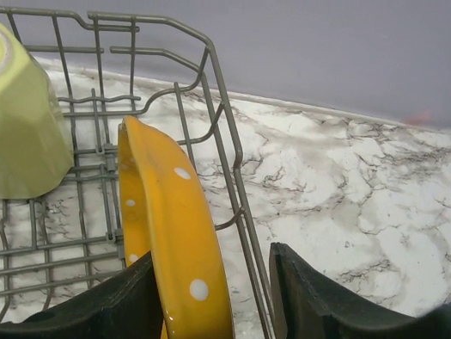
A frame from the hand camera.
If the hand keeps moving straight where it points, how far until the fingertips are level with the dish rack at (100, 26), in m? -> 0.213 m ahead.
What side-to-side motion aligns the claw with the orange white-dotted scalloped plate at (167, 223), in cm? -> That's 1.6 cm left.
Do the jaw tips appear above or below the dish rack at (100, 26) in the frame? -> The jaw tips appear below the dish rack at (100, 26) in the frame.
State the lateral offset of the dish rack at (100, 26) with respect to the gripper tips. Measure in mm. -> About 104 mm left.
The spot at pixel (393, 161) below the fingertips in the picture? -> No.
